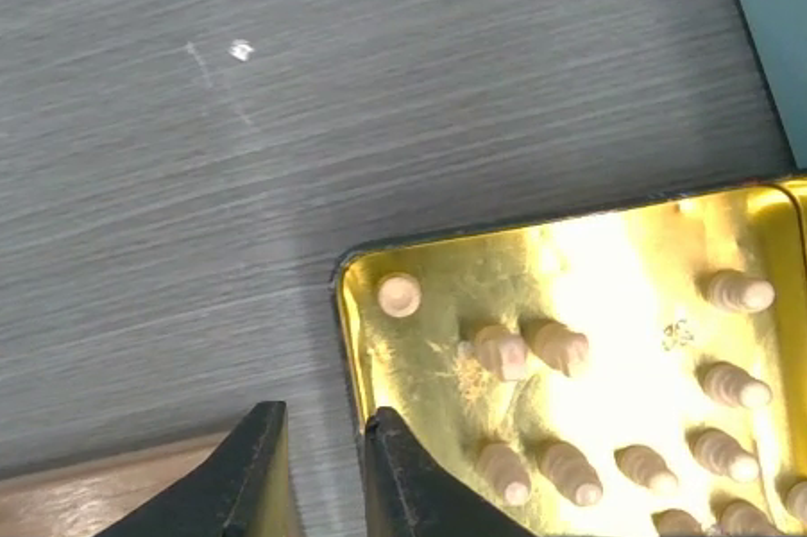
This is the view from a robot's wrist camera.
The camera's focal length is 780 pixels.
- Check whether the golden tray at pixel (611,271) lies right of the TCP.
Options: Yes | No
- Yes
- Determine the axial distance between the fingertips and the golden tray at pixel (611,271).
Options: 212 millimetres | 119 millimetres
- 119 millimetres
